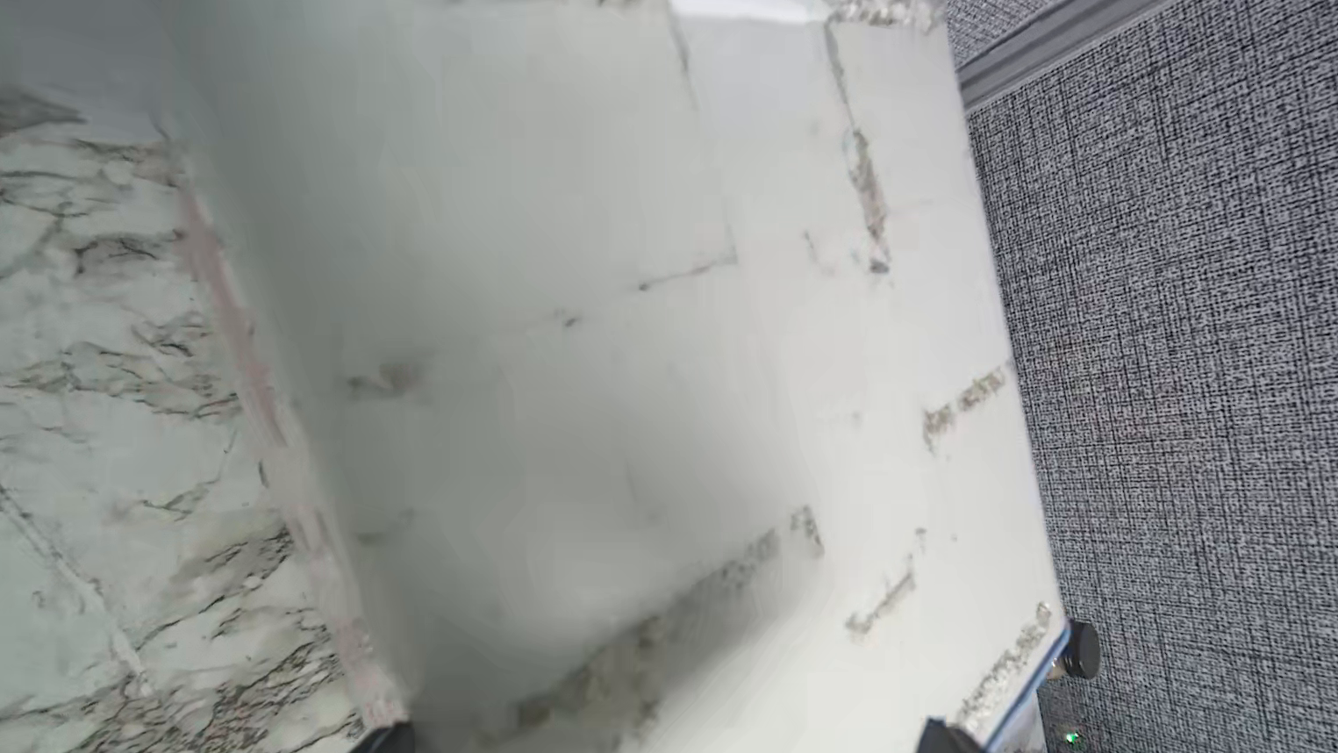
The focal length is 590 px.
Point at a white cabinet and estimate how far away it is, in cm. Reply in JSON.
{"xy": [618, 252], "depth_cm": 9.6}
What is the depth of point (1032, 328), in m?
0.631
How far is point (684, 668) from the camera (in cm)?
10.0
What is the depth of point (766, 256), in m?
0.116
